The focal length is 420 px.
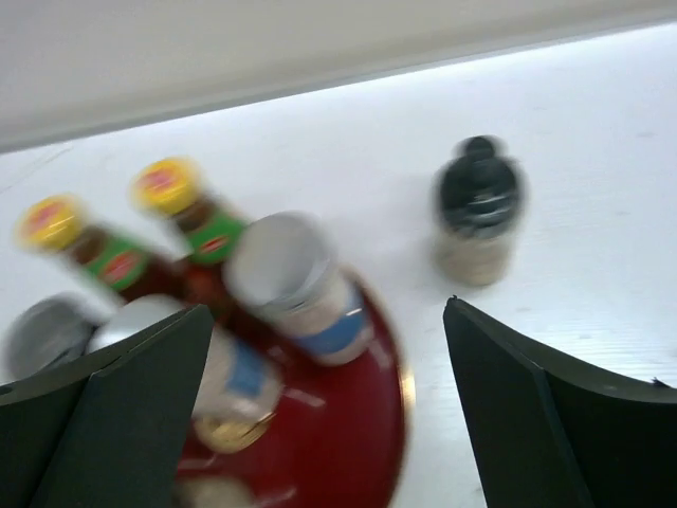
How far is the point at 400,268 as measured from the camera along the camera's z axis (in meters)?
0.378

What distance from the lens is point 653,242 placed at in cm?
33.7

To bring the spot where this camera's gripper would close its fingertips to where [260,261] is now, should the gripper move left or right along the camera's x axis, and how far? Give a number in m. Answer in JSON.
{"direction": "left", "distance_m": 0.039}

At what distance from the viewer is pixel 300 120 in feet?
1.605

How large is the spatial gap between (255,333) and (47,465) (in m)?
0.314

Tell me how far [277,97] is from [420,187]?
23.1 cm

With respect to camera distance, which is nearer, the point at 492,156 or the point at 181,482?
the point at 492,156

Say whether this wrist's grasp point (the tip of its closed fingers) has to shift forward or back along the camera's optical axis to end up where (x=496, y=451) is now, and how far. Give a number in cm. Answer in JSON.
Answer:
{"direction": "back", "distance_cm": 4.9}

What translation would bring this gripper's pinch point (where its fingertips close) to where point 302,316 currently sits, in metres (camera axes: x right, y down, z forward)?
(-0.017, 0.015, 0.093)

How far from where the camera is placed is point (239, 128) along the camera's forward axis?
1.662 feet

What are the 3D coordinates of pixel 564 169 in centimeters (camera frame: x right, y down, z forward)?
(20.8, -8.2, 38.4)

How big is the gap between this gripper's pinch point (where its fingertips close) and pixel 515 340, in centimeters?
6.8

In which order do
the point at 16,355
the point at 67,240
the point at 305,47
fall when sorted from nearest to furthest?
the point at 67,240
the point at 16,355
the point at 305,47

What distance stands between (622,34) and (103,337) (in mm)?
558

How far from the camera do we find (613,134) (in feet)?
1.274

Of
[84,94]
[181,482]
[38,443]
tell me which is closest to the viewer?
[38,443]

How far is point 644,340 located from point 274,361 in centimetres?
29.2

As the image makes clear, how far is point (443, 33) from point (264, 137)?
0.780 ft

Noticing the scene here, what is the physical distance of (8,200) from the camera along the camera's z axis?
0.550m

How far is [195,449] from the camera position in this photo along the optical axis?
1.134ft

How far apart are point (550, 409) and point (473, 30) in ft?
1.638

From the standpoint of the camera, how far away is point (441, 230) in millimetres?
294

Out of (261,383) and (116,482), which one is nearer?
(116,482)

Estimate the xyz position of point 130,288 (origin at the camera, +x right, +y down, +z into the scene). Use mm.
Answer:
(-141, 21, 278)

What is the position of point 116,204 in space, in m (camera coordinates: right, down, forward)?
(-0.269, -0.064, 0.498)

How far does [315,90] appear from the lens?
1.665ft
